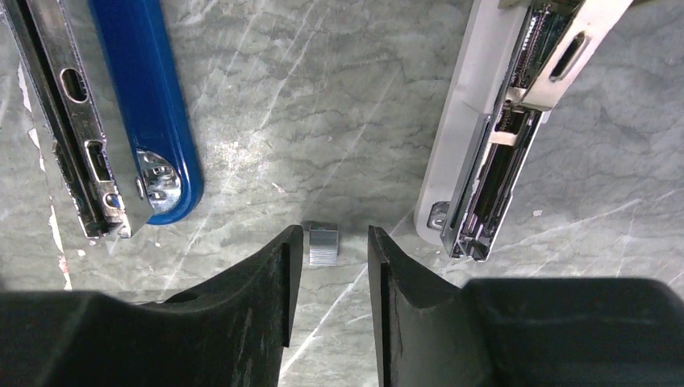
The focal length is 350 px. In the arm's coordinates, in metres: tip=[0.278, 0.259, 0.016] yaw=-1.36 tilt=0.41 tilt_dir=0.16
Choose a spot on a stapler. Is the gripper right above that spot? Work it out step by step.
Stapler: at (533, 39)
Spot straight below the gripper: (335, 225)
Offset right in the picture: about 0.056 m
Offset up in the picture: about 0.078 m
Picture right, in the arm's axes = (cos(yaw), sin(yaw)) = (cos(-1.36), sin(-1.36)) = (0.209, -0.978)
Picture up, in the arm's axes = (-sin(yaw), cos(yaw)) = (0.978, 0.209)
Move = offset right * picture right + offset up * picture up = 0.056 * (0.209, -0.978) + 0.078 * (0.978, 0.209) = (0.088, -0.038) m
Target = tip + move = (0.278, 0.259) + (0.088, -0.038) = (0.366, 0.221) m
Length of the move = sqrt(0.088^2 + (-0.038)^2) = 0.096 m
Lined up (within 0.02 m)? 0.096 >= 0.02, so no
